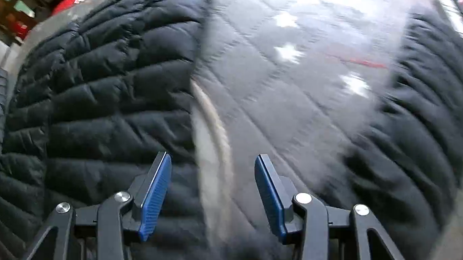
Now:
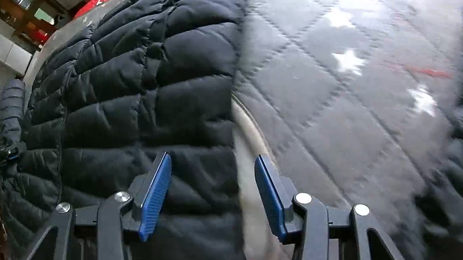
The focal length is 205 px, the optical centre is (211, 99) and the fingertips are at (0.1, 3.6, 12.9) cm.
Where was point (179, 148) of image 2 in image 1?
[149, 113]
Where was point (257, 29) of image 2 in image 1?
[216, 27]
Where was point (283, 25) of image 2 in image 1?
[238, 24]
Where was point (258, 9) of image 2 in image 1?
[219, 11]
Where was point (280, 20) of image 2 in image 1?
[235, 20]
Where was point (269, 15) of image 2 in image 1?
[227, 16]
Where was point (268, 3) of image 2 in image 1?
[228, 7]
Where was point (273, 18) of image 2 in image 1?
[230, 18]
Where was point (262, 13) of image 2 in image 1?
[222, 14]
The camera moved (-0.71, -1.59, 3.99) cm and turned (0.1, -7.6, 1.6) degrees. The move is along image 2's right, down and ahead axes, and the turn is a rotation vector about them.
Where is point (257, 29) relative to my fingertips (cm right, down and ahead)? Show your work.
Same point in image 1: (216, 27)
Lens distortion: small
Corrected for the turn = (216, 27) rotated by (-0.1, 7.6, -1.6) degrees = (241, 26)
Shift in x = 241 − 257 = -16 px
Pixels from centre = 241 − 211 = 30 px
Depth = (focal length × move right − pixels from centre × move ahead) ÷ shift = (205 × (-0.71) − 30 × 3.99) ÷ (-16) = (-145.55 − 119.7) ÷ (-16) = -265.25 ÷ (-16) = 16.6 cm
Right of the camera ≈ 3.9 cm
Down from the camera ≈ -6.0 cm
From the fingertips = (right, down, depth) − fingertips = (3.9, -6.0, 16.6) − (0.1, 3.6, 12.9) = (3.8, -9.6, 3.7) cm
Between the fingers? no
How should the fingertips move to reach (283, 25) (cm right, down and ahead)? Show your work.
Same point in image 1: (238, 24)
Lens distortion: too large to triangulate
Estimated depth ≈ 15.8 cm
Right of the camera ≈ 6.1 cm
Down from the camera ≈ -6.3 cm
From the fingertips = (right, down, depth) − fingertips = (6.1, -6.3, 15.8) − (0.1, 3.6, 12.9) = (6.0, -9.9, 2.9) cm
Between the fingers? no
